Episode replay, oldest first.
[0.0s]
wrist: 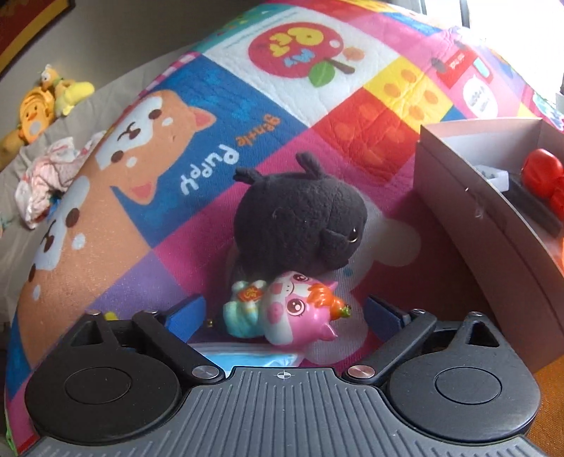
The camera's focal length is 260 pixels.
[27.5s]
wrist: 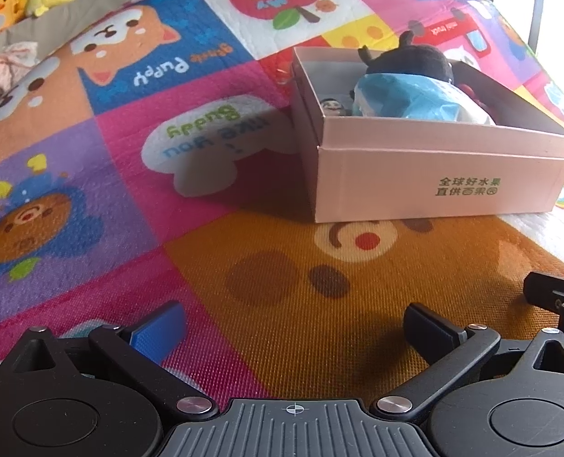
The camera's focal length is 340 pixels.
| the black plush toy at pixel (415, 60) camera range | 24.5 cm. |
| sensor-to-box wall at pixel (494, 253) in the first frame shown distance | 12.4 cm. |
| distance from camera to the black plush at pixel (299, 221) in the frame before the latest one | 15.1 cm. |
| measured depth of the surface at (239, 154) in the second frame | 27.6 cm. |
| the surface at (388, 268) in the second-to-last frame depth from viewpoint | 17.8 cm. |
